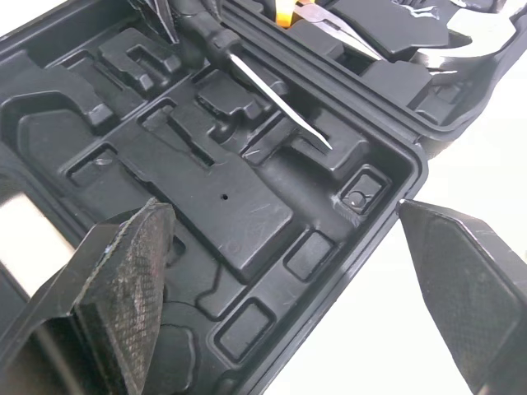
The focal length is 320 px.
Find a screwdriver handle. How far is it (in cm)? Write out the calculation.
Location: (196, 24)
Edge pixels: (191, 40), (213, 18)
Apparent size = √((213 - 191)² + (40 - 18)²) = 31 px
True size ≈ 1.5 cm
Distance = focal length × true size / apparent size = 320 × 1.5 / 31 = 15.5 cm
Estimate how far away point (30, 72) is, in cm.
16.9
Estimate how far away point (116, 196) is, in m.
0.145
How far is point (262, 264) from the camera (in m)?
0.138
